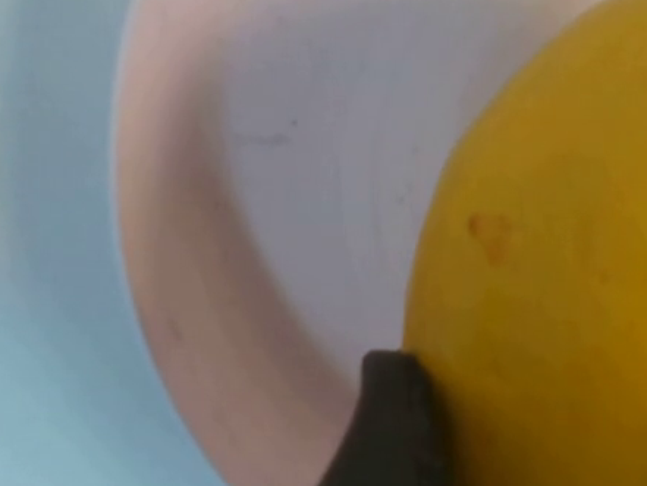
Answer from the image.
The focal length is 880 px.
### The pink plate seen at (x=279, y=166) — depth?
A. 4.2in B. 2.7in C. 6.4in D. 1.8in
C

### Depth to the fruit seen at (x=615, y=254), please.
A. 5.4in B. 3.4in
B

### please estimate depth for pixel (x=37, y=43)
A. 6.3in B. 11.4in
A

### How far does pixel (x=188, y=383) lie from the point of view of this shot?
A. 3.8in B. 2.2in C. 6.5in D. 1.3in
C

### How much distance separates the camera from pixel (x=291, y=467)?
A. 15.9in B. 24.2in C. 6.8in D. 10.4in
C

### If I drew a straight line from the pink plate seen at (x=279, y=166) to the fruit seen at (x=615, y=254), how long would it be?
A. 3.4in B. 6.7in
A

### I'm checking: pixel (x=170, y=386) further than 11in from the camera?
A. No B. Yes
A

